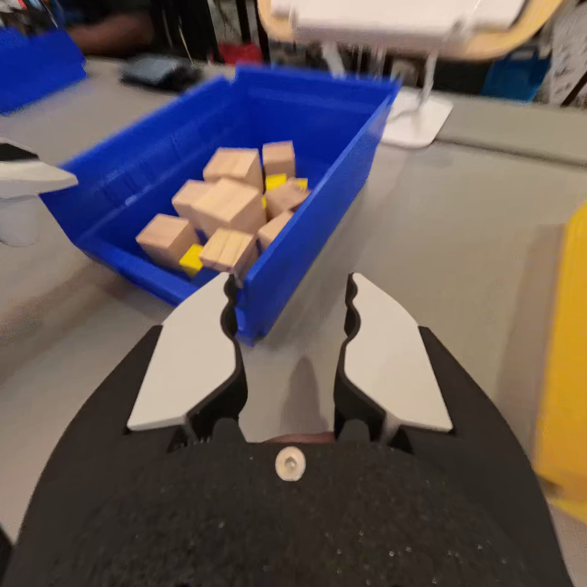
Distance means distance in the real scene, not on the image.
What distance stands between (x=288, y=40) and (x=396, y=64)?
9.599 ft

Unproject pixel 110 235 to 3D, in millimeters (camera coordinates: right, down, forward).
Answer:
(-186, -59, 251)

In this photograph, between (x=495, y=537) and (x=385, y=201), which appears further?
(x=385, y=201)

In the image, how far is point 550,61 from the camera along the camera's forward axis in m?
1.430

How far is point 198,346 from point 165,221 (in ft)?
0.714

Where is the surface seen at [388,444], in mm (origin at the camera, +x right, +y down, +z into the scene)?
(25, 40, 65)

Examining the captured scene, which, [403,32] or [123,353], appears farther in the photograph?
[403,32]

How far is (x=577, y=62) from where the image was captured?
54.69 inches

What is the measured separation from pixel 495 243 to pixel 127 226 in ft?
1.281

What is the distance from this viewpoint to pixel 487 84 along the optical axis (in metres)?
1.433

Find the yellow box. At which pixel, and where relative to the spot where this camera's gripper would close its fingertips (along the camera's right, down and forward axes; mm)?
(568, 349), offset (193, 49, 29)

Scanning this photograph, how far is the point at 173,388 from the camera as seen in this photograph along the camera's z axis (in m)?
0.068

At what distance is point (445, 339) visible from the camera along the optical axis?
208mm

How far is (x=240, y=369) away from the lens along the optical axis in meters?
0.073

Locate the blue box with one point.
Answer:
(317, 222)

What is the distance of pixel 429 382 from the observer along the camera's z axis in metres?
0.070

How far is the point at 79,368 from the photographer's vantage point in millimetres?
215

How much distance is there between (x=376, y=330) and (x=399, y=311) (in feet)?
0.056
